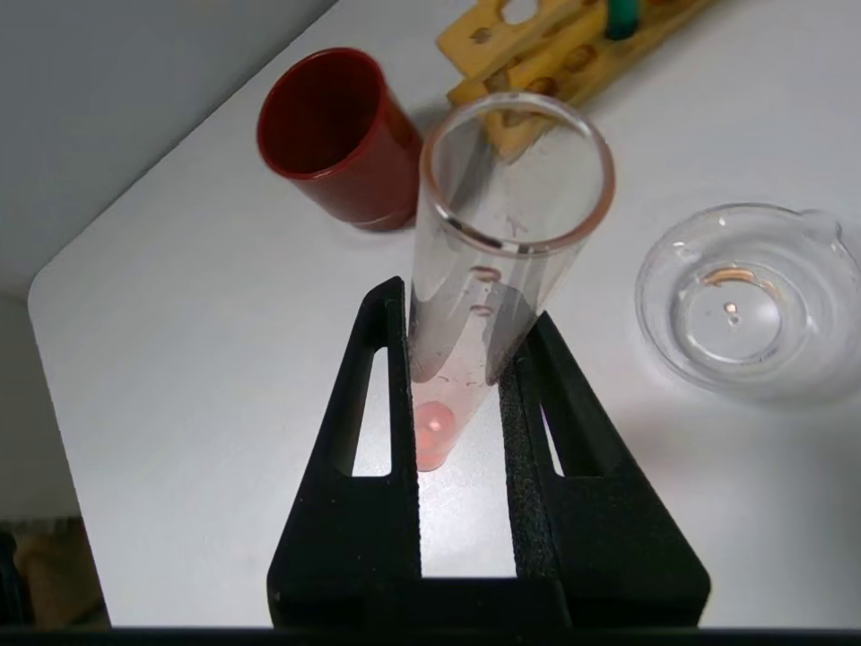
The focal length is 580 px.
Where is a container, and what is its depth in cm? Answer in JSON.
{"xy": [817, 359], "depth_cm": 26.7}
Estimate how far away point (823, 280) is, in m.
0.27
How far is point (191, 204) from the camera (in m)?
0.48
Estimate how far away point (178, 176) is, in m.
0.49
